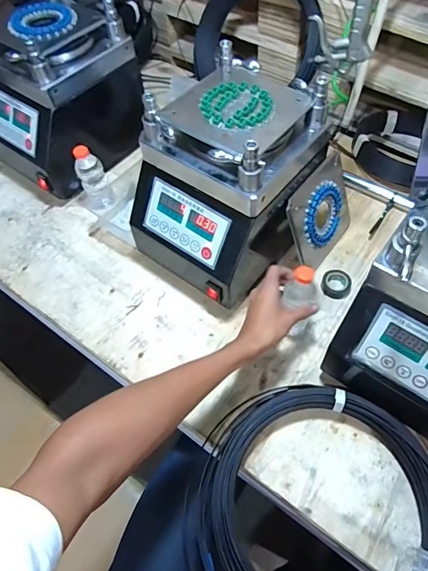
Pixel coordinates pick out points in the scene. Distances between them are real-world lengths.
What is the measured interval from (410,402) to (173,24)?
1.227 meters

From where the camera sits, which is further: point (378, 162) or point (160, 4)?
point (160, 4)

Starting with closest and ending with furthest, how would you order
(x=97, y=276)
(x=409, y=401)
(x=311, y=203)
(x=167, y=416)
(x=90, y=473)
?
(x=90, y=473), (x=167, y=416), (x=409, y=401), (x=311, y=203), (x=97, y=276)

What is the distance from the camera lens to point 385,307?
49.4 centimetres

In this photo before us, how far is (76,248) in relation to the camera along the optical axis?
0.826 meters

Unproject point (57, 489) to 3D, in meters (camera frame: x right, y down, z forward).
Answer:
(-0.124, 0.163, 0.328)

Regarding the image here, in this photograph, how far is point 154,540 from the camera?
575 mm

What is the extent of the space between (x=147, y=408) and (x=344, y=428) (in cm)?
33.7

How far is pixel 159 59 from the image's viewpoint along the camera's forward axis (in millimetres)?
1223

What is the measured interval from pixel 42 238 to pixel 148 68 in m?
0.642

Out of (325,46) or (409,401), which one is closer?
(409,401)

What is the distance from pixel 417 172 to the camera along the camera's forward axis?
478 millimetres

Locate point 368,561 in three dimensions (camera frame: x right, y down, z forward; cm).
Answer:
(20.0, 35.6, 50.5)

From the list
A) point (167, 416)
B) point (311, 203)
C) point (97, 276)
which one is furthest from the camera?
point (97, 276)

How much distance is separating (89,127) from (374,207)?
2.169 ft

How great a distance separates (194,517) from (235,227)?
16.46 inches

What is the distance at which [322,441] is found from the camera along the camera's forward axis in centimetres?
58.8

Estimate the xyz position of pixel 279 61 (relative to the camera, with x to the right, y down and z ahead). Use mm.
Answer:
(186, -620, 1116)

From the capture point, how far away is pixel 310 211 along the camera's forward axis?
2.206 ft

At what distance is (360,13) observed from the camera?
56.1cm

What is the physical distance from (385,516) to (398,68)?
92.8 cm

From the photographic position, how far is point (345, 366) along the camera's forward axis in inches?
23.92
